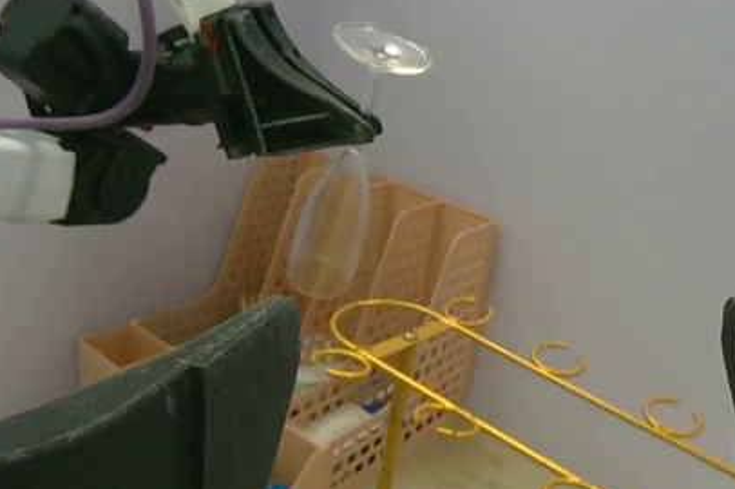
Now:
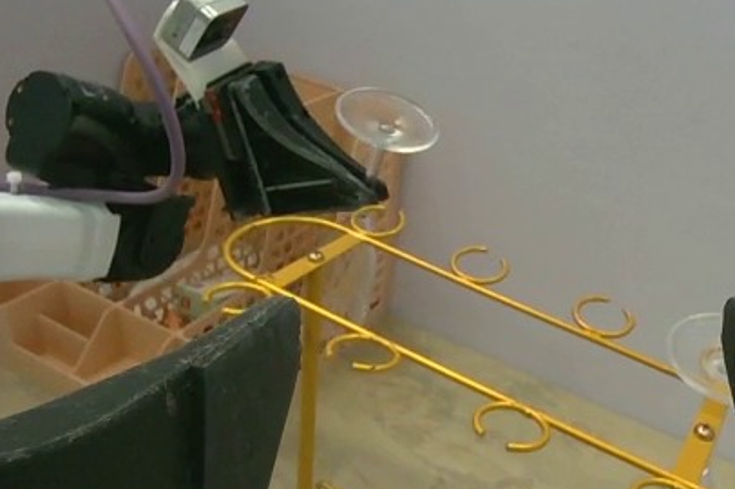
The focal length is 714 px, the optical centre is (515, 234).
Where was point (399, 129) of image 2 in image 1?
moved
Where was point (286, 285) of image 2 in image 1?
[382, 357]
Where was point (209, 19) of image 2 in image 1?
moved
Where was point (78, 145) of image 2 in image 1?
moved
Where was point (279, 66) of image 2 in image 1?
moved
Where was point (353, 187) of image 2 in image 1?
moved
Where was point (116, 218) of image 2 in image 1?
moved
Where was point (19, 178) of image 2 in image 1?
moved
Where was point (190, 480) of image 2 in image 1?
on the gripper
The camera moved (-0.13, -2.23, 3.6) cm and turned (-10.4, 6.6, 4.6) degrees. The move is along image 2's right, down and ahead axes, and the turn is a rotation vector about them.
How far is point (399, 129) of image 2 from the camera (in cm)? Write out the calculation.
Same point in image 1: it moved, so can't triangulate
Depth: about 46.7 cm
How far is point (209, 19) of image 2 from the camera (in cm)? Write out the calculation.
Same point in image 1: it moved, so can't triangulate
Depth: about 43.2 cm
